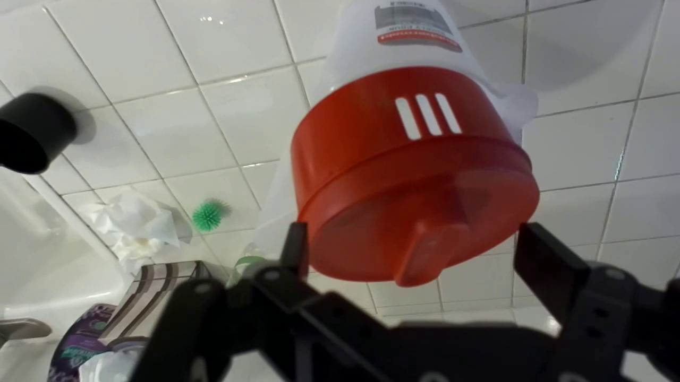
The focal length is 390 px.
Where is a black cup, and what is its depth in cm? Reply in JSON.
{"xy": [39, 131], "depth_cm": 42.1}
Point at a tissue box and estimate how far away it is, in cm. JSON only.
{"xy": [130, 325], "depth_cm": 55.6}
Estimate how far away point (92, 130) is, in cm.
47.9
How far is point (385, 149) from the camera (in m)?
0.160
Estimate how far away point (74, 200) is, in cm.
56.1
